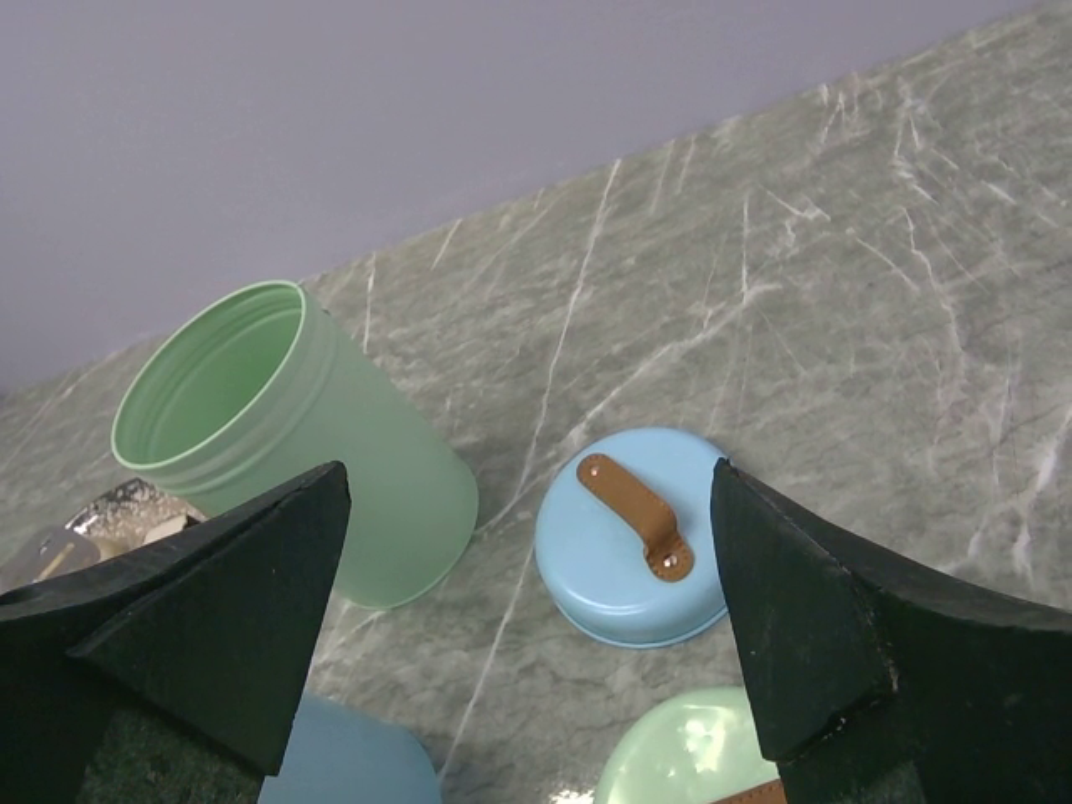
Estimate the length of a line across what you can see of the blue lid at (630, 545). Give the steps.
Real size ≈ 10.4 cm
Edges: (629, 431), (631, 645)
Apparent size = √((631 - 629)² + (645 - 431)²) = 214 px
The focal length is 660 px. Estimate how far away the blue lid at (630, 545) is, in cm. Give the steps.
Depth = focal length · real size / apparent size = 660 · 10.4 / 214 = 32.1 cm
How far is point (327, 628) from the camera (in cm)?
37.6
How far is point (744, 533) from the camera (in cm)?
12.1
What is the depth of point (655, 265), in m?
0.446
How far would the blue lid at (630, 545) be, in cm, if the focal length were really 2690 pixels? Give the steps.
Depth = focal length · real size / apparent size = 2690 · 10.4 / 214 = 130.7 cm
